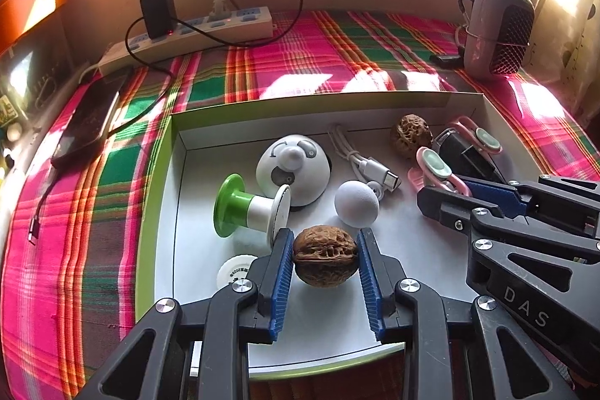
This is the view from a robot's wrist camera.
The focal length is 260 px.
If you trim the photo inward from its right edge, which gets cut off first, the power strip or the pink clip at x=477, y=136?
The pink clip
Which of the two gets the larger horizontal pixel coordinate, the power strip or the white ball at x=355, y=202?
The white ball
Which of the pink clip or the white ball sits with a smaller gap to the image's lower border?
The white ball
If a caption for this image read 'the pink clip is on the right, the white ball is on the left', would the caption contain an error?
No
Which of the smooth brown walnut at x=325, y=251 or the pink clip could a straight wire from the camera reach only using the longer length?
The pink clip
